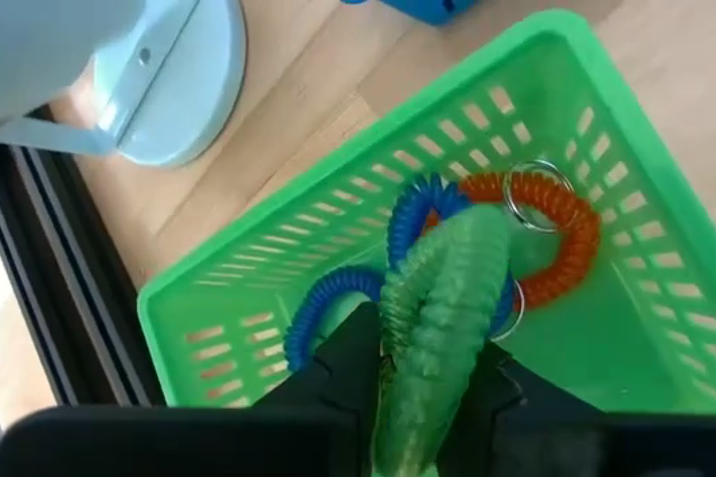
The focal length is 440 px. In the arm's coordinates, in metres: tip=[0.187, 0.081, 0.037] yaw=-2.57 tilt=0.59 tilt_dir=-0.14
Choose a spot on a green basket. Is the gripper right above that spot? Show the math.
Green basket: at (656, 341)
Spot straight below the gripper: (449, 302)
Error right in the picture ≈ 0.061 m
Error up in the picture ≈ -0.008 m
Picture right, in the arm's axes = (cos(yaw), sin(yaw)) = (cos(-2.57), sin(-2.57)) = (-0.841, -0.541)
Picture up, in the arm's axes = (-sin(yaw), cos(yaw)) = (0.541, -0.841)
Move = error right × picture right + error up × picture up = 0.061 × (-0.841, -0.541) + (-0.008) × (0.541, -0.841) = (-0.056, -0.026) m
Goal = tip + move = (0.187, 0.081) + (-0.056, -0.026) = (0.131, 0.055) m
Distance to move = √((-0.056)² + (-0.026)²) = 0.062 m
Lined up (within 0.02 m)? 0.062 ≥ 0.02, so no
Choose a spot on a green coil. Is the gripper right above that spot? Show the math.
Green coil: at (441, 289)
Spot straight below the gripper: (449, 302)
Error right in the picture ≈ 0.019 m
Error up in the picture ≈ 0.011 m
Picture right, in the arm's axes = (cos(yaw), sin(yaw)) = (cos(-2.57), sin(-2.57)) = (-0.841, -0.541)
Picture up, in the arm's axes = (-sin(yaw), cos(yaw)) = (0.541, -0.841)
Move = error right × picture right + error up × picture up = 0.019 × (-0.841, -0.541) + 0.011 × (0.541, -0.841) = (-0.010, -0.020) m
Goal = tip + move = (0.187, 0.081) + (-0.010, -0.020) = (0.177, 0.061) m
Distance to move = √((-0.010)² + (-0.020)²) = 0.022 m
Lined up (within 0.02 m)? 0.022 ≥ 0.02, so no
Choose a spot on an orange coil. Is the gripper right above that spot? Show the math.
Orange coil: at (540, 194)
Spot straight below the gripper: (449, 302)
Error right in the picture ≈ 0.032 m
Error up in the picture ≈ 0.034 m
Picture right, in the arm's axes = (cos(yaw), sin(yaw)) = (cos(-2.57), sin(-2.57)) = (-0.841, -0.541)
Picture up, in the arm's axes = (-sin(yaw), cos(yaw)) = (0.541, -0.841)
Move = error right × picture right + error up × picture up = 0.032 × (-0.841, -0.541) + 0.034 × (0.541, -0.841) = (-0.009, -0.046) m
Goal = tip + move = (0.187, 0.081) + (-0.009, -0.046) = (0.178, 0.035) m
Distance to move = √((-0.009)² + (-0.046)²) = 0.047 m
Lined up (within 0.02 m)? 0.047 ≥ 0.02, so no
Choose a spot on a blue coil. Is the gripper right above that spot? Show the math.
Blue coil: at (348, 280)
Spot straight below the gripper: (449, 302)
Error right in the picture ≈ -0.035 m
Error up in the picture ≈ 0.008 m
Picture right, in the arm's axes = (cos(yaw), sin(yaw)) = (cos(-2.57), sin(-2.57)) = (-0.841, -0.541)
Picture up, in the arm's axes = (-sin(yaw), cos(yaw)) = (0.541, -0.841)
Move = error right × picture right + error up × picture up = -0.035 × (-0.841, -0.541) + 0.008 × (0.541, -0.841) = (0.034, 0.012) m
Goal = tip + move = (0.187, 0.081) + (0.034, 0.012) = (0.221, 0.093) m
Distance to move = √(0.034² + 0.012²) = 0.036 m
Lined up (within 0.02 m)? 0.036 ≥ 0.02, so no
